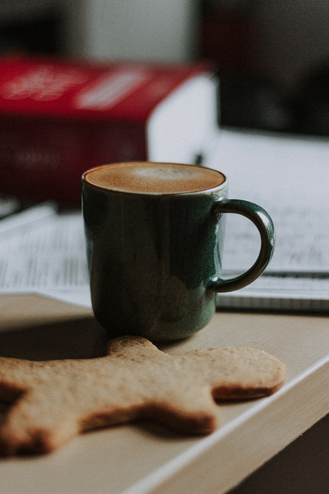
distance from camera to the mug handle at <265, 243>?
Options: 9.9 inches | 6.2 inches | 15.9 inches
15.9 inches
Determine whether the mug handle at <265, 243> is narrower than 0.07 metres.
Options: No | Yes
Yes
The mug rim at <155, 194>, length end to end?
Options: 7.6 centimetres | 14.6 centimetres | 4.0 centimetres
7.6 centimetres
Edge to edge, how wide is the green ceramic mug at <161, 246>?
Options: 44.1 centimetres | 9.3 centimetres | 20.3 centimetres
9.3 centimetres
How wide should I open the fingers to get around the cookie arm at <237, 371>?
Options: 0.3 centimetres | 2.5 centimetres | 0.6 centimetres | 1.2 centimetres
2.5 centimetres
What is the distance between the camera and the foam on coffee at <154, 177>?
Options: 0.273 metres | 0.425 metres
0.425 metres
